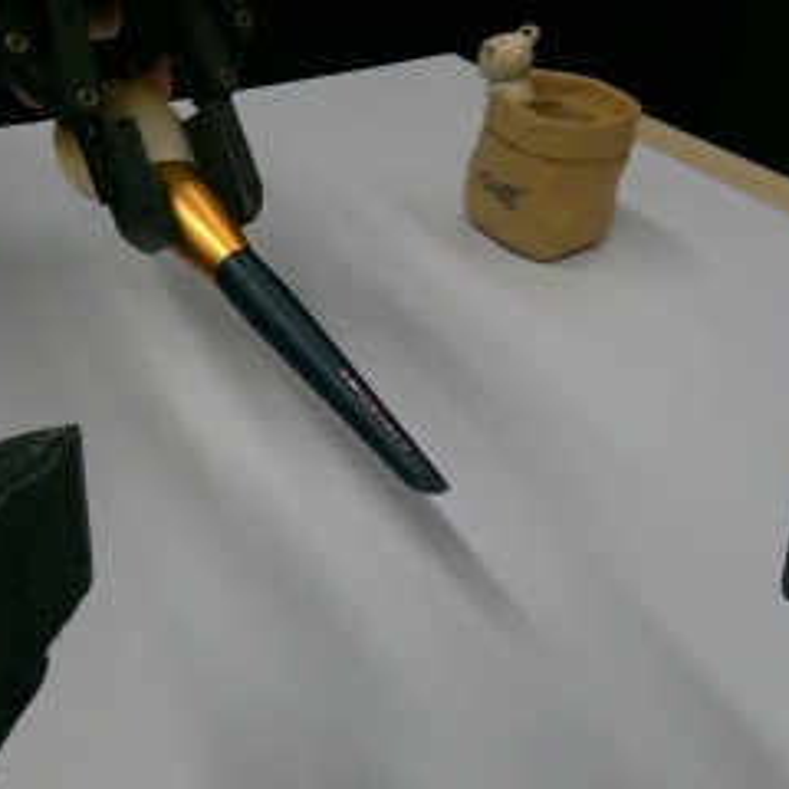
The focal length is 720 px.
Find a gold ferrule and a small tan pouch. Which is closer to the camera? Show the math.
Gold ferrule: at (212, 238), depth ~ 22.8 cm
Small tan pouch: at (557, 139), depth ~ 34.5 cm
Compare the depths: 22.8 < 34.5
Closer to the camera: gold ferrule
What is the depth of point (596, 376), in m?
0.32
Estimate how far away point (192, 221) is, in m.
0.23
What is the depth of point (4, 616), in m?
0.07
